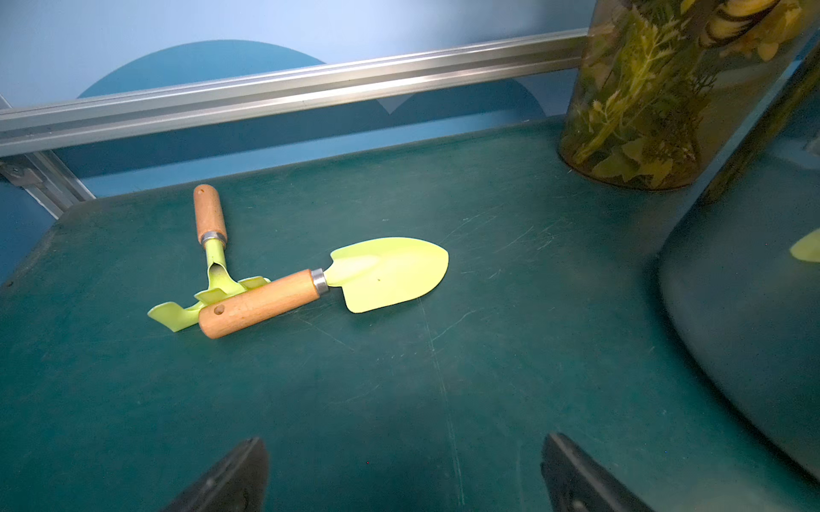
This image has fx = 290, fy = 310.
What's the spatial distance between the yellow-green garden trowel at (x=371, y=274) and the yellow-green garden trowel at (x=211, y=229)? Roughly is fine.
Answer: 157 mm
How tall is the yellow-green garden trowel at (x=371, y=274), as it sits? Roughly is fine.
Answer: 29 mm
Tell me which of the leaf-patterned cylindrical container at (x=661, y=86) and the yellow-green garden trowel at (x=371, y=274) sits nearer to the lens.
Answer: The yellow-green garden trowel
